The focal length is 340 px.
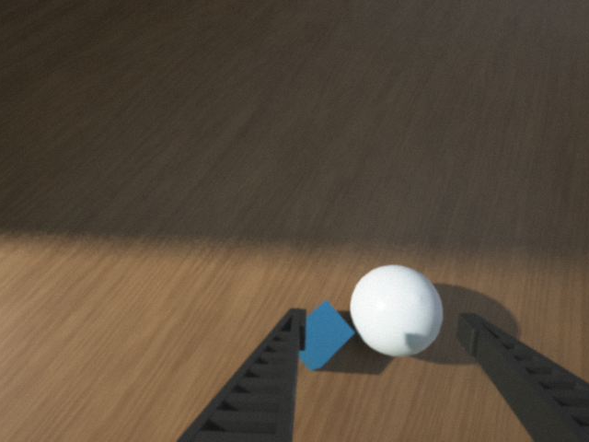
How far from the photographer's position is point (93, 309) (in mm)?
216

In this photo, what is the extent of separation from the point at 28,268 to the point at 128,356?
0.286 ft

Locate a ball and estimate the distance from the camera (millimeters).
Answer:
(397,310), 196 millimeters

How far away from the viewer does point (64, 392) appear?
7.65 inches

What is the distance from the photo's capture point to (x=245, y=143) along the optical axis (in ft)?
0.970

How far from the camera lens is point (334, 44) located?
1.245 ft

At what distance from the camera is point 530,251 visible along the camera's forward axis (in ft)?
0.992

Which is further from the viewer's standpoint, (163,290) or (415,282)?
(163,290)

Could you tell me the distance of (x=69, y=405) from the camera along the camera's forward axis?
0.192 metres

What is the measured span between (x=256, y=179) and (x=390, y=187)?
0.120 meters

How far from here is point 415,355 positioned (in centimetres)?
24.1

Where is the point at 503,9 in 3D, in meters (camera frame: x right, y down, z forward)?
(0.301, -0.304, 0.489)

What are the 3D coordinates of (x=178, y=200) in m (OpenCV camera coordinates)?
(-0.088, -0.016, 0.260)

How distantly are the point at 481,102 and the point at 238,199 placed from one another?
0.992 ft

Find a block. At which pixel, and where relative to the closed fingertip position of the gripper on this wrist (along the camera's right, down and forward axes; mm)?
(324,335), offset (-19, 25, 59)

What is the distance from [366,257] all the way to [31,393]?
22.7 cm

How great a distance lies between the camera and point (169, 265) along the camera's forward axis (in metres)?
0.237
